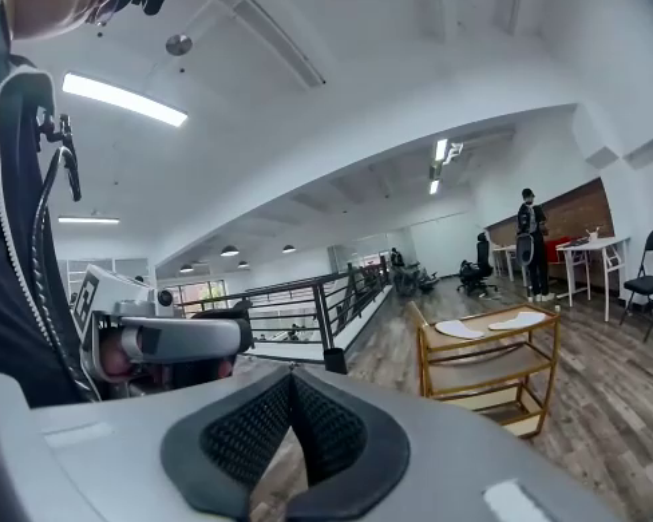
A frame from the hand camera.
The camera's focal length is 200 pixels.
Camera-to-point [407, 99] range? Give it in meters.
1.82m
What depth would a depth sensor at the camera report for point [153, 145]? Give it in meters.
2.30m
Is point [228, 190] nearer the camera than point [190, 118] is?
no
